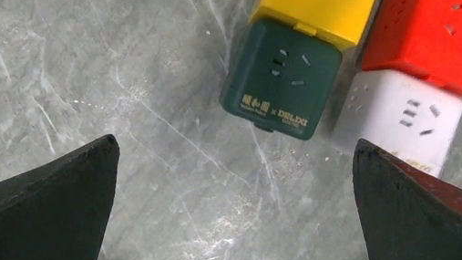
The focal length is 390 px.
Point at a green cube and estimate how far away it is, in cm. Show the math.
Location: (280, 78)
Opposite edges: (260, 128), (300, 32)
Size in pixels = √((300 - 260)² + (128 - 32)²) = 104 px
Physical size ≈ 5.8 cm
Depth = focal length × physical size / size in pixels = 390 × 5.8 / 104 = 21.8 cm
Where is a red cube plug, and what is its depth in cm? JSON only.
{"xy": [438, 33], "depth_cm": 22.2}
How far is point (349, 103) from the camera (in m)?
0.265
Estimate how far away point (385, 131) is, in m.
0.230
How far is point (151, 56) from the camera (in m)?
0.270
